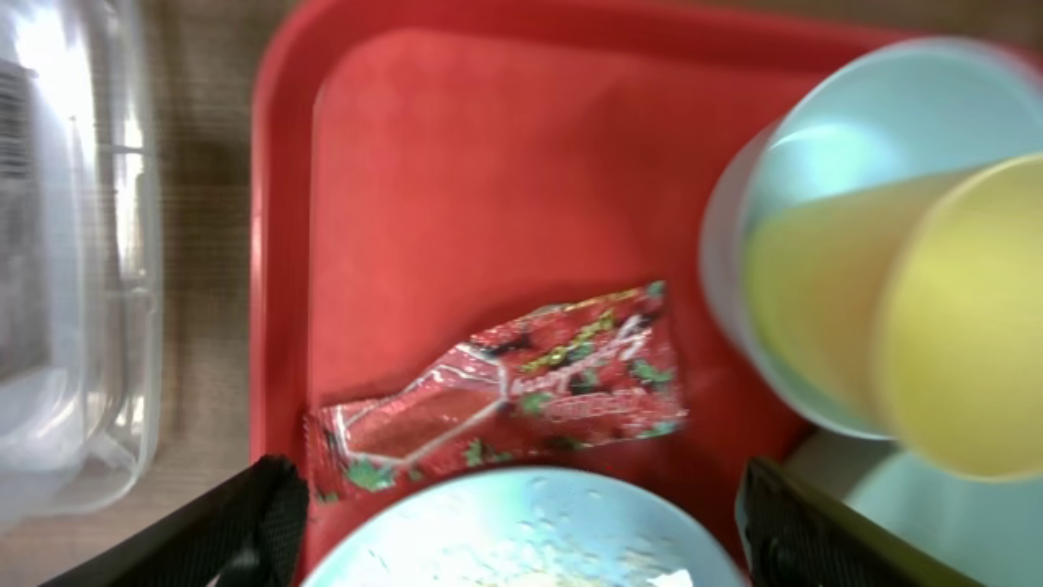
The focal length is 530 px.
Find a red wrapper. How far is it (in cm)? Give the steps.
Pixel: (559, 382)
Edge pixels: (309, 427), (675, 355)
Apparent span = sqrt((675 - 309)^2 + (427 - 355)^2) = 373 px
Real span: about 14.1 cm
Depth = focal length * real span / apparent span = 530 * 14.1 / 373 = 20.0 cm
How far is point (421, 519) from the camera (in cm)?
19.5
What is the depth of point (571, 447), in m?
0.207
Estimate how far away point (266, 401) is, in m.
0.177
